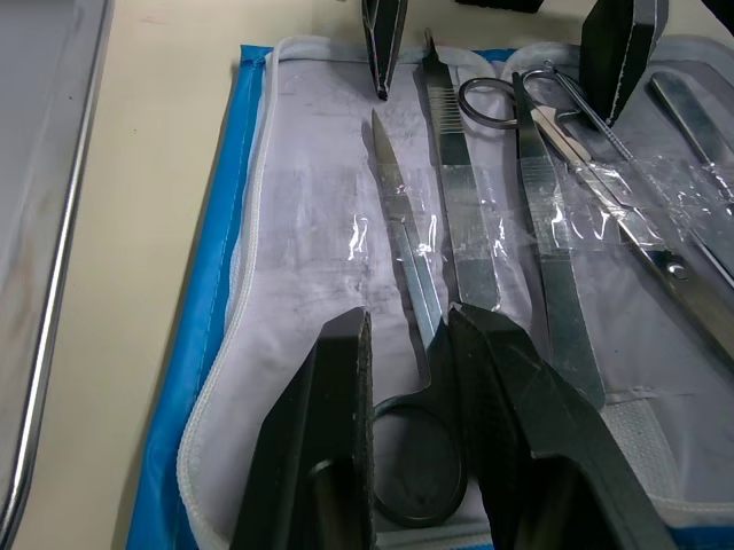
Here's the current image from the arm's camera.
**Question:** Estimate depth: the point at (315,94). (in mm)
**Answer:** 156

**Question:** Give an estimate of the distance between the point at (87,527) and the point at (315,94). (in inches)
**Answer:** 5.4

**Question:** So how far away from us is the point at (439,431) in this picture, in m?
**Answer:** 0.090

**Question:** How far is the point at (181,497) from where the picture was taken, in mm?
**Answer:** 81

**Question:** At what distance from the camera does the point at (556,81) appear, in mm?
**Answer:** 159

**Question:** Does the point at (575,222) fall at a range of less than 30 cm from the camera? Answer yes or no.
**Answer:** yes

